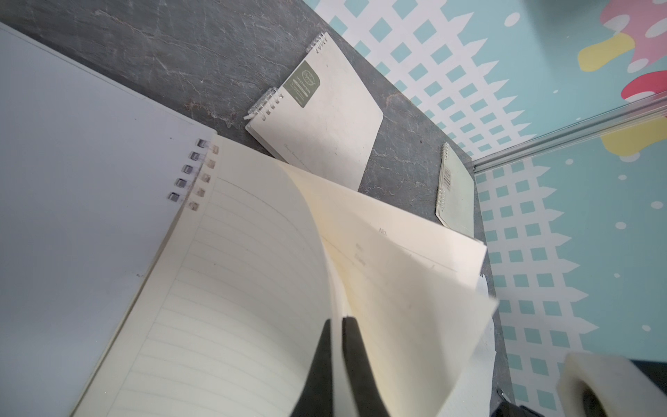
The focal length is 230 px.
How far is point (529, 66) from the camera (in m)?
0.46
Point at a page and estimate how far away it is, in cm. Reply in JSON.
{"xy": [214, 346], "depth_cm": 16.8}
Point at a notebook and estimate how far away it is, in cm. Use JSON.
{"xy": [316, 119], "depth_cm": 29.2}
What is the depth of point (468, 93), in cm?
52.4
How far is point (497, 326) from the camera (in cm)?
53.0
